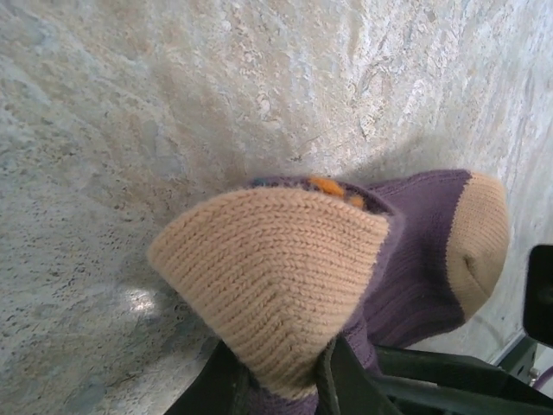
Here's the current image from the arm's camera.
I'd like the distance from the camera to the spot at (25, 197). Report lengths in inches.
2.7 in

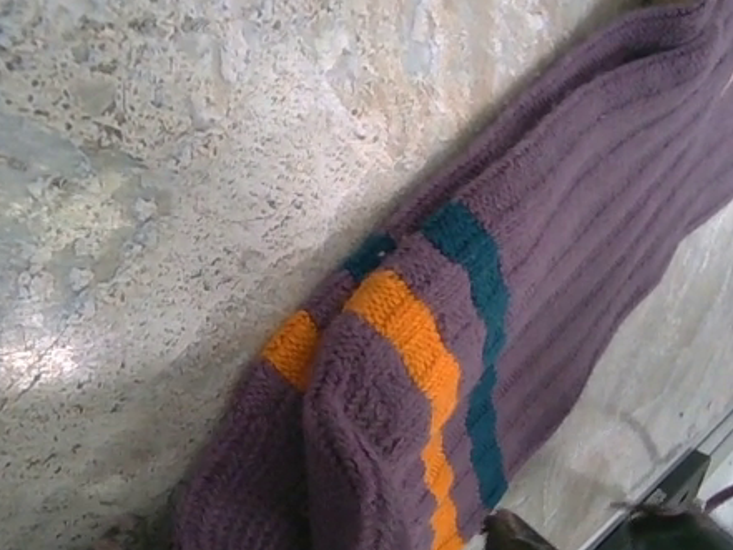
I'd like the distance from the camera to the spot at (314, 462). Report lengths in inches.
3.7 in

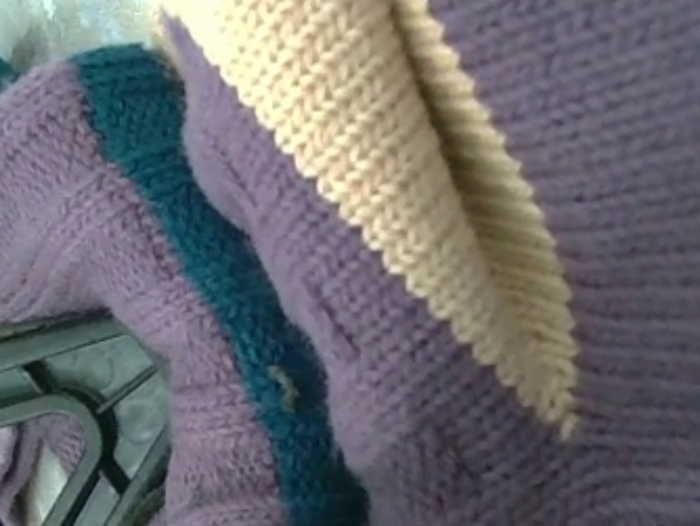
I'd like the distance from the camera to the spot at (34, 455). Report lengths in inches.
9.3 in

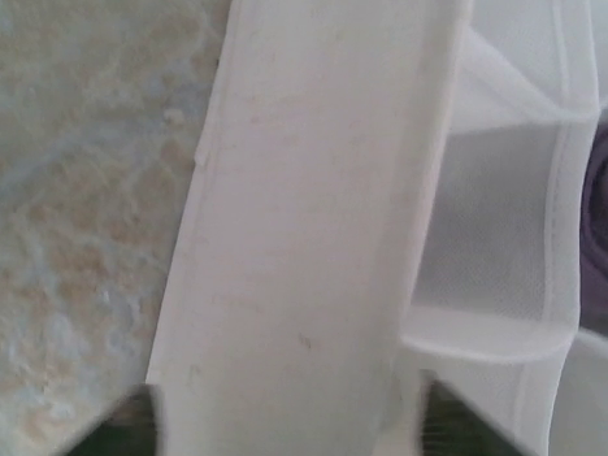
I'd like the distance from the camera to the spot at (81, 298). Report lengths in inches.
5.9 in

